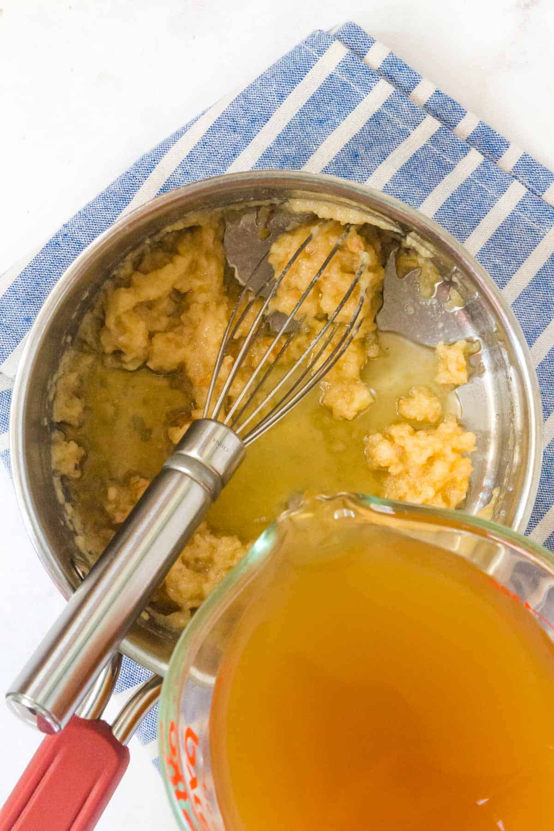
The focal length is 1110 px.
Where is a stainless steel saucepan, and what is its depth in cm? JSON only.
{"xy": [430, 320], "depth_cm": 40.9}
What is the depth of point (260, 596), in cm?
31.9
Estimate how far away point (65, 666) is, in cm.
32.5
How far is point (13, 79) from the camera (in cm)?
44.9
